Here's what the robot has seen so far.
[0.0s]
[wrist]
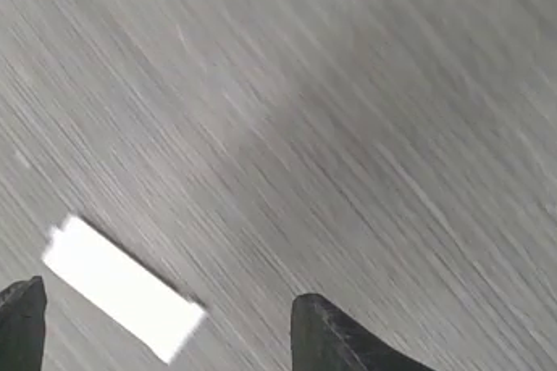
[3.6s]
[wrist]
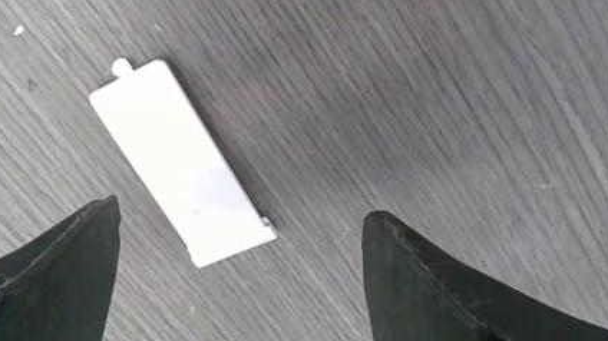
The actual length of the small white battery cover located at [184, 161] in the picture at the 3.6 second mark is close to 6.5 centimeters.
